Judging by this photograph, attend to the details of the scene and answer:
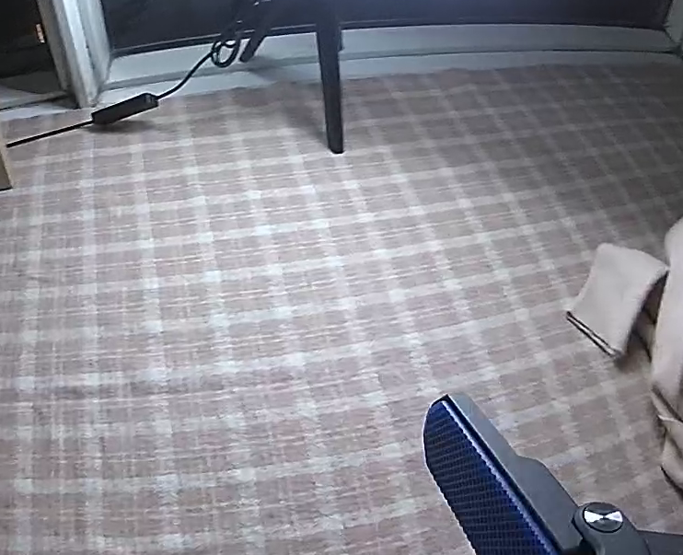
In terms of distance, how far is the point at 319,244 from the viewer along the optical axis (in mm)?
442

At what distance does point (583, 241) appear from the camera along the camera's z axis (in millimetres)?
473

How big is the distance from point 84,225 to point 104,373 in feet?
0.46

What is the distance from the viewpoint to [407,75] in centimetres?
58.8

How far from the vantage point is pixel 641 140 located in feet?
1.89

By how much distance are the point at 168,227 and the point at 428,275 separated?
0.682ft

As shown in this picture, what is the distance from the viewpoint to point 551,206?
493mm

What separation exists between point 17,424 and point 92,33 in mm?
374

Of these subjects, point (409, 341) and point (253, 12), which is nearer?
point (409, 341)

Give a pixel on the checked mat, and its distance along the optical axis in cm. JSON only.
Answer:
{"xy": [200, 309], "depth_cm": 39.6}

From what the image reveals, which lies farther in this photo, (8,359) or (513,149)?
(513,149)

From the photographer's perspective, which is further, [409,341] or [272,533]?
[409,341]

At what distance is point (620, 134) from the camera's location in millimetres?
574

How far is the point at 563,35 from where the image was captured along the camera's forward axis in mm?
673

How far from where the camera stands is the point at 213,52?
1.821 feet

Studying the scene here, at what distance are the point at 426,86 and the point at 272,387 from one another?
1.226 feet

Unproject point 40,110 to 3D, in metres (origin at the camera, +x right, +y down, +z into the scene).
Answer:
(-0.304, -0.171, 0.504)

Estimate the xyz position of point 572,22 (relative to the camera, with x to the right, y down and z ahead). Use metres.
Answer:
(0.339, -0.332, 0.685)
